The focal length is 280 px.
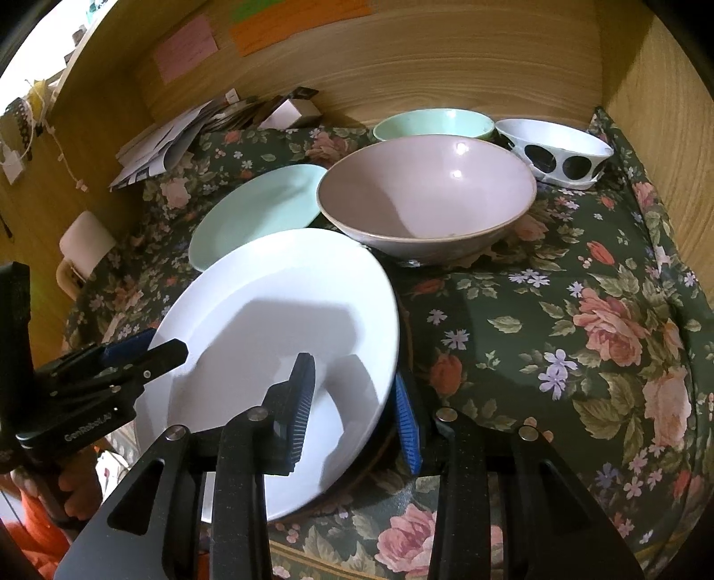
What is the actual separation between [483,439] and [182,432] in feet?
0.278

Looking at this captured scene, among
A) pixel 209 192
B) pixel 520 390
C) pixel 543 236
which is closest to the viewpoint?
pixel 520 390

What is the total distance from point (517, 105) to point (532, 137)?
2.34 inches

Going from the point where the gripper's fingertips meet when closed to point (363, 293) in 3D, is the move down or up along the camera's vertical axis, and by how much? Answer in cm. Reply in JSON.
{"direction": "up", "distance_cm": 3.8}

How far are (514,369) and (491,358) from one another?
14 millimetres

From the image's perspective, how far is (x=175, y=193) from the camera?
0.335m

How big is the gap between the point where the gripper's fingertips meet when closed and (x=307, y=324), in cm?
3.8

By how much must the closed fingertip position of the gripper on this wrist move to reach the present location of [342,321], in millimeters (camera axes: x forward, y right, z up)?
(10, -5, 24)

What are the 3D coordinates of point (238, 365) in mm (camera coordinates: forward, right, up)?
(149, -65, -41)

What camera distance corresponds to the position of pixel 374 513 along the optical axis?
0.337ft

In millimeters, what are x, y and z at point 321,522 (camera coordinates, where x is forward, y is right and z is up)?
(107, -14, -117)

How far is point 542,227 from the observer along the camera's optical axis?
187 millimetres

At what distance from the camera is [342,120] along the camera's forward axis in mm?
357

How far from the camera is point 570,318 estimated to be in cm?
12.7

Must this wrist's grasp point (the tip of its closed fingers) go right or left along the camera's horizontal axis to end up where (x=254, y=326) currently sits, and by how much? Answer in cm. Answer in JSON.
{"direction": "left", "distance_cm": 6.0}

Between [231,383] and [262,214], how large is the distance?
0.223 meters

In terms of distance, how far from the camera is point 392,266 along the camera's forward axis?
196mm

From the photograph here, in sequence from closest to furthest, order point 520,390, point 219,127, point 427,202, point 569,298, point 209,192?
point 520,390 < point 569,298 < point 427,202 < point 219,127 < point 209,192

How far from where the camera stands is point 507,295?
0.503 feet

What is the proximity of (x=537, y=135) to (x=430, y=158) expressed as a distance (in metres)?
0.186

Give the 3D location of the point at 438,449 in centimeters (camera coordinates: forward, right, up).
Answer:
(6.6, 2.5, -4.3)

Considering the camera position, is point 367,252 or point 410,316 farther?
point 410,316

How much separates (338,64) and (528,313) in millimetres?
383

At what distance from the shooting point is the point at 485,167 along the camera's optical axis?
19.1cm

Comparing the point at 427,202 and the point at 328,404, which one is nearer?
the point at 328,404

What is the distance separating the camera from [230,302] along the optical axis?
18.3cm

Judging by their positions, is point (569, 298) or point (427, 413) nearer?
point (427, 413)
